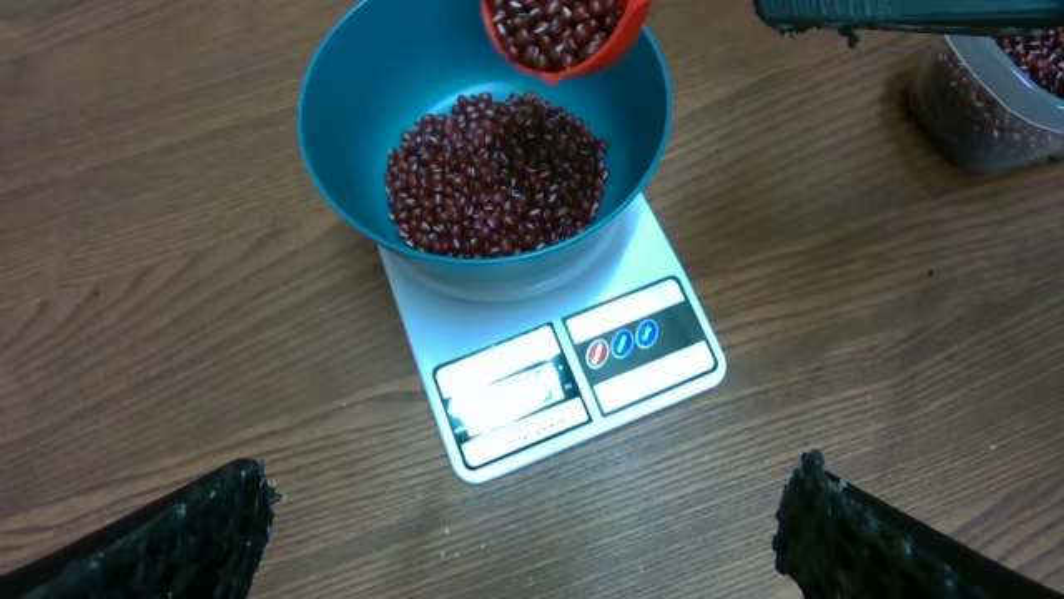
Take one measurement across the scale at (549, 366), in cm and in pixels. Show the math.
Real span ~ 15.1 cm
Opposite edges: (420, 369), (687, 278)
Span in pixels = sqrt((687 - 420)**2 + (369 - 278)**2) = 282 px
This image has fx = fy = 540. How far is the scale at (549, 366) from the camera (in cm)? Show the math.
Distance from the camera = focal length * real span / span in pixels = 540 * 15.1 / 282 = 28.9 cm
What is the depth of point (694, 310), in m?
0.291
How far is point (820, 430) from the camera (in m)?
0.285
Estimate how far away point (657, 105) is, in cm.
25.0
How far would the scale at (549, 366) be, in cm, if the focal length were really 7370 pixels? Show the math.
Distance from the camera = focal length * real span / span in pixels = 7370 * 15.1 / 282 = 394.6 cm
